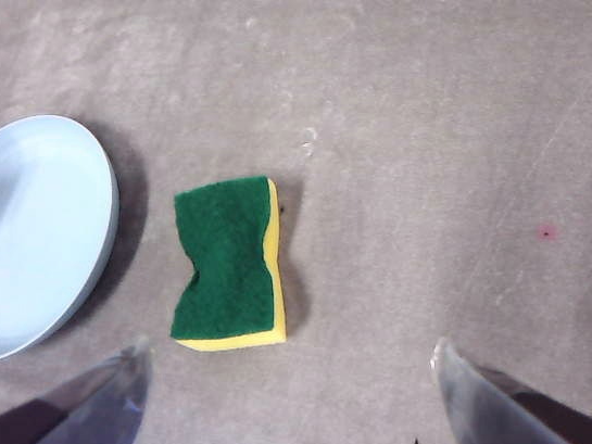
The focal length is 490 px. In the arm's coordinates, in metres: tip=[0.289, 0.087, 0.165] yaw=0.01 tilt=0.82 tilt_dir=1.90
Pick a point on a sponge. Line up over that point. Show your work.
Sponge: at (228, 264)
Where the gripper would land: (383, 411)
Error right in the image: about -0.080 m
Error up in the image: about 0.081 m
Image right, in the arm's axes = (cos(yaw), sin(yaw)) = (cos(0.01), sin(0.01)) = (1.000, 0.010)
Image up, in the arm's axes = (-sin(yaw), cos(yaw)) = (-0.010, 1.000)
Move = error right * image right + error up * image up = -0.080 * (1.000, 0.010) + 0.081 * (-0.010, 1.000) = (-0.081, 0.080) m
Target = tip + move = (0.289, 0.087) + (-0.081, 0.080) = (0.208, 0.167) m
Distance to move = sqrt((-0.081)^2 + 0.080^2) = 0.114 m
Lined up to begin with (within 0.02 m)? 0.114 >= 0.02, so no
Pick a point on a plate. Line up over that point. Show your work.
Plate: at (22, 233)
Where the gripper would land: (383, 411)
Error right in the image: about -0.283 m
Error up in the image: about 0.144 m
Image right, in the arm's axes = (cos(yaw), sin(yaw)) = (cos(0.01), sin(0.01)) = (1.000, 0.010)
Image up, in the arm's axes = (-sin(yaw), cos(yaw)) = (-0.010, 1.000)
Move = error right * image right + error up * image up = -0.283 * (1.000, 0.010) + 0.144 * (-0.010, 1.000) = (-0.284, 0.141) m
Target = tip + move = (0.289, 0.087) + (-0.284, 0.141) = (0.005, 0.228) m
Distance to move = sqrt((-0.284)^2 + 0.141^2) = 0.317 m
Lined up to begin with (within 0.02 m)? 0.317 >= 0.02, so no
